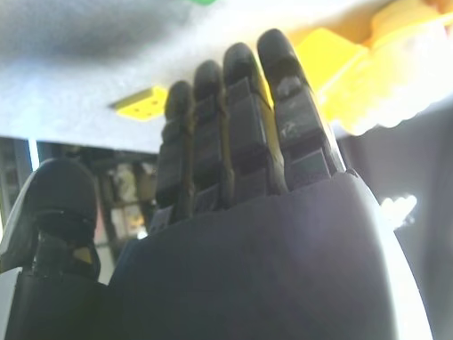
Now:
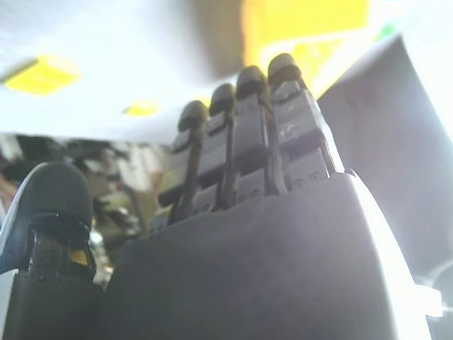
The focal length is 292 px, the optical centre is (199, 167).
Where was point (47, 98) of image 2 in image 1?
[144, 121]
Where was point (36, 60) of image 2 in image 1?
[151, 92]
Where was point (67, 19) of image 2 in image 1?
[189, 58]
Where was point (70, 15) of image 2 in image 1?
[193, 55]
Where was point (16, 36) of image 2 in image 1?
[140, 72]
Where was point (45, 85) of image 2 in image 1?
[149, 112]
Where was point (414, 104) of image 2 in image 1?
out of view
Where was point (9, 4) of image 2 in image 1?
[145, 46]
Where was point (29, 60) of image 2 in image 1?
[142, 91]
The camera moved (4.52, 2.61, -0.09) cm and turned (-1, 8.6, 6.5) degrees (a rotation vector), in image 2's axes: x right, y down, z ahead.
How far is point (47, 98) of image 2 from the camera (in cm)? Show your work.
Match in image 1: (144, 121)
Lens distortion: small
Corrected for the turn = (144, 121) rotated by (1, -8.6, -6.5) degrees = (91, 123)
Parallax in x = 91 − 47 = 44 px
Pixels from centre = 91 − 199 = -108 px
Depth = (focal length × move right − pixels from centre × move ahead) ÷ parallax = (292 × 4.52 − (-108) × (-0.09)) ÷ 44 = (1319.84 − 9.72) ÷ 44 = 1310.12 ÷ 44 = 29.8 cm
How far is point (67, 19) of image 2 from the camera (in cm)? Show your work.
Match in image 1: (189, 58)
Lens distortion: small
Corrected for the turn = (189, 58) rotated by (1, -8.6, -6.5) degrees = (131, 54)
Parallax in x = 131 − 67 = 64 px
Pixels from centre = 131 − 199 = -68 px
Depth = (focal length × move right − pixels from centre × move ahead) ÷ parallax = (292 × 4.52 − (-68) × (-0.09)) ÷ 64 = (1319.84 − 6.12) ÷ 64 = 1313.72 ÷ 64 = 20.5 cm
